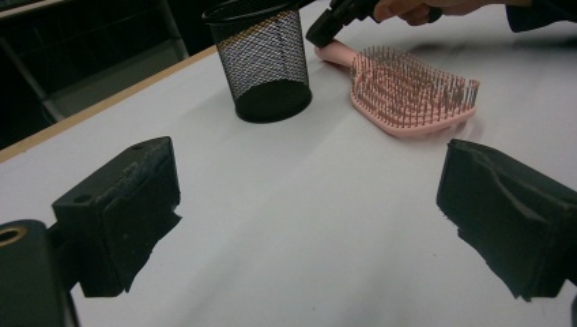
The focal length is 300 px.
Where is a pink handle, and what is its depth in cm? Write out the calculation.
Location: (338, 53)
Edges: (331, 61), (341, 42)
Apparent size = sqrt((341 - 331)^2 + (61 - 42)^2) = 21 px
Actual size ≈ 2.4 cm
Depth = focal length * actual size / apparent size = 300 * 2.4 / 21 = 34.3 cm
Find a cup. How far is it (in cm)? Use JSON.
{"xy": [255, 25], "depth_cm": 23.1}
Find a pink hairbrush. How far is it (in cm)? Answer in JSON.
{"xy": [411, 98], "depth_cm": 24.9}
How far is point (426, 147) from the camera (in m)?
0.222
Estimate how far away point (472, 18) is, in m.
0.420
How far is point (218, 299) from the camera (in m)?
0.156
